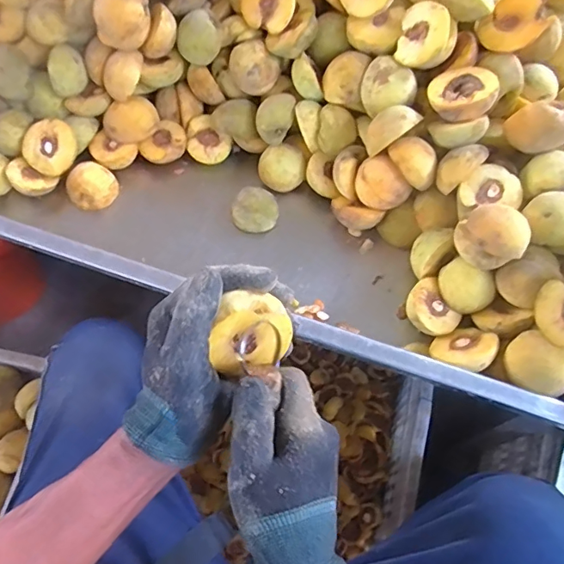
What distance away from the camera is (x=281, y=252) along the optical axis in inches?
25.21

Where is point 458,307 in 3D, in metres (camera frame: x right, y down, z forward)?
(0.191, 0.027, 0.545)

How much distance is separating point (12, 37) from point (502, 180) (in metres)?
0.612

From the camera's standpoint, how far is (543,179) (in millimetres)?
530

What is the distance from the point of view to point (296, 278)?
1.999 ft

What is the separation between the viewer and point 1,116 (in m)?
0.661

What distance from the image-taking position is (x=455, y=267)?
544 millimetres

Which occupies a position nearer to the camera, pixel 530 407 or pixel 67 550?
pixel 67 550

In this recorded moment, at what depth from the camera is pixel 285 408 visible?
0.337m

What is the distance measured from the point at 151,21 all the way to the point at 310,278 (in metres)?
0.364

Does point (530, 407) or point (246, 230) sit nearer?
point (530, 407)

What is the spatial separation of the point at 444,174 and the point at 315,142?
6.31 inches

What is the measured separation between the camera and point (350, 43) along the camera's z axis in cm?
59.4

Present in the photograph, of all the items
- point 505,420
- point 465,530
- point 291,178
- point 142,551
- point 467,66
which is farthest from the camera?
point 505,420

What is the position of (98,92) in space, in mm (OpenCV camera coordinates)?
(-244, -252, 670)

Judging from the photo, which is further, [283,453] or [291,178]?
[291,178]

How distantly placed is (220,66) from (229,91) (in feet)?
0.106

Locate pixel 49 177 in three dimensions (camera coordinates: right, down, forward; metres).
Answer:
(-0.302, -0.136, 0.655)

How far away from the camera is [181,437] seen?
1.119 ft

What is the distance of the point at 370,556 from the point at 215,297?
280mm

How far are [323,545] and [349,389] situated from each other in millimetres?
510

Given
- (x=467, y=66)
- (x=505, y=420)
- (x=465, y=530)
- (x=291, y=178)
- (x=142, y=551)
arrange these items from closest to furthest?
(x=465, y=530)
(x=142, y=551)
(x=467, y=66)
(x=291, y=178)
(x=505, y=420)

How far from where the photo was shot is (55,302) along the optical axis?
1.051 m
